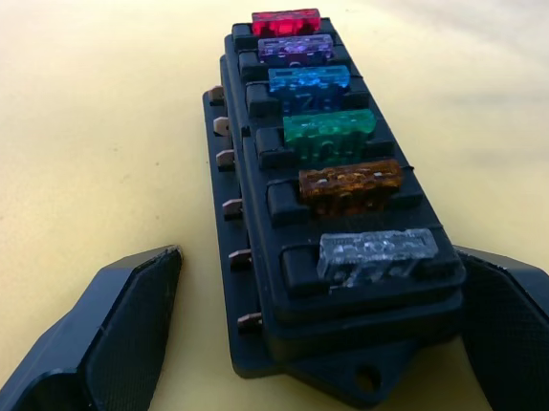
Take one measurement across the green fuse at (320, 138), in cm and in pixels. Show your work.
Actual size: about 2.0 cm
Edges: (285, 141), (369, 134)
Size in pixels = sqrt((369 - 285)^2 + (141 - 134)^2) = 84 px
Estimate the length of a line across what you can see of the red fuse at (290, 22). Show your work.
Actual size: about 2.2 cm
Edges: (252, 25), (319, 20)
Size in pixels = sqrt((319 - 252)^2 + (25 - 20)^2) = 67 px
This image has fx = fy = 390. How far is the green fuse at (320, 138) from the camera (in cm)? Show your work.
Depth = focal length * actual size / size in pixels = 390 * 2.0 / 84 = 9.3 cm
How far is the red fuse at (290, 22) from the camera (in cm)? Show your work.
Depth = focal length * actual size / size in pixels = 390 * 2.2 / 67 = 12.8 cm
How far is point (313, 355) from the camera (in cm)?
7.5
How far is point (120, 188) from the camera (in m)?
0.123
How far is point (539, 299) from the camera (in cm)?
6.7
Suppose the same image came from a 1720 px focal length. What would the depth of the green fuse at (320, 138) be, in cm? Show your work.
Depth = focal length * actual size / size in pixels = 1720 * 2.0 / 84 = 41.0 cm
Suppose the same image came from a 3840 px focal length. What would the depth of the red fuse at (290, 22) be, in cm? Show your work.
Depth = focal length * actual size / size in pixels = 3840 * 2.2 / 67 = 126.1 cm
